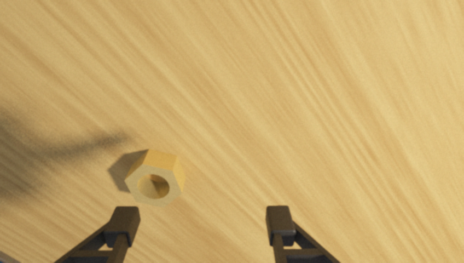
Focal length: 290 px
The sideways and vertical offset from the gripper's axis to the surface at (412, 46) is 132 millimeters right and 52 millimeters up.
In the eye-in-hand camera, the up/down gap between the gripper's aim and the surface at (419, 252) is 151 millimeters down.
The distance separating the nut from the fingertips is 123 millimeters.
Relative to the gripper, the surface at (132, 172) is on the left.
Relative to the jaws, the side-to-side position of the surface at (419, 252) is 202 millimeters right.
